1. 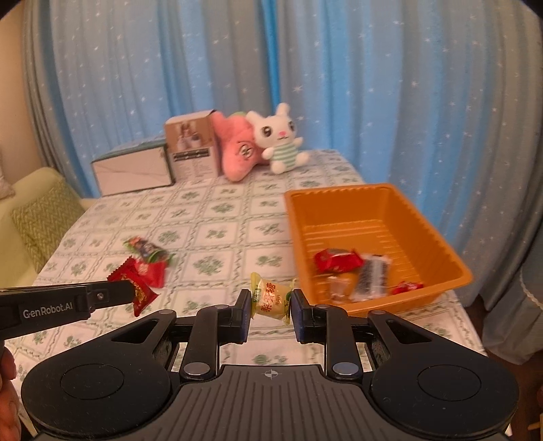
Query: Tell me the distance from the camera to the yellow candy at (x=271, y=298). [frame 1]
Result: Around 136 mm
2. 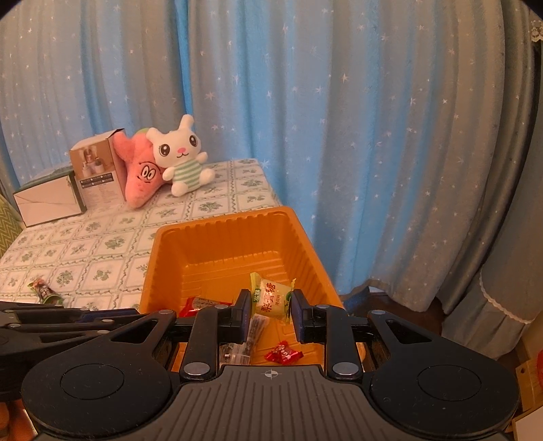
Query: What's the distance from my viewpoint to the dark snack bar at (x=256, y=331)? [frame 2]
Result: Around 270 mm
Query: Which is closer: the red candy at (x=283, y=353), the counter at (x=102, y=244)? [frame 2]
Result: The red candy
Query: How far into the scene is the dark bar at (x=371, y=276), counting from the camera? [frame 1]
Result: Around 318 mm
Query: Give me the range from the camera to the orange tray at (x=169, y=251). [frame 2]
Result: Around 365 mm
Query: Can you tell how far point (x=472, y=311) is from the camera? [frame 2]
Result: Around 785 mm
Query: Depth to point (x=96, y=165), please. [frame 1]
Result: Around 636 mm
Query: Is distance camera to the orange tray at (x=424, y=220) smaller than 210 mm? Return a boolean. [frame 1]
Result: False
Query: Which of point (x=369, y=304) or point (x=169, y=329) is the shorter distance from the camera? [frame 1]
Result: Point (x=169, y=329)
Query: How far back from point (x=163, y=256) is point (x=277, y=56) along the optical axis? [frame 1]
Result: Around 259 mm
